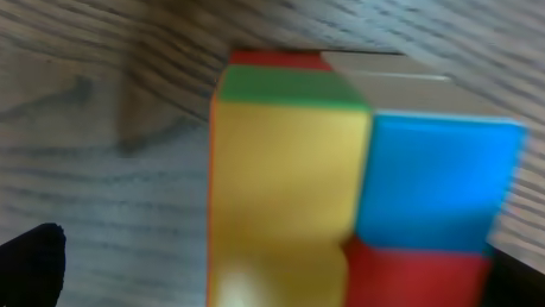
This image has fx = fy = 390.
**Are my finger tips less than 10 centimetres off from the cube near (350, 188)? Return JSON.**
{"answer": true}

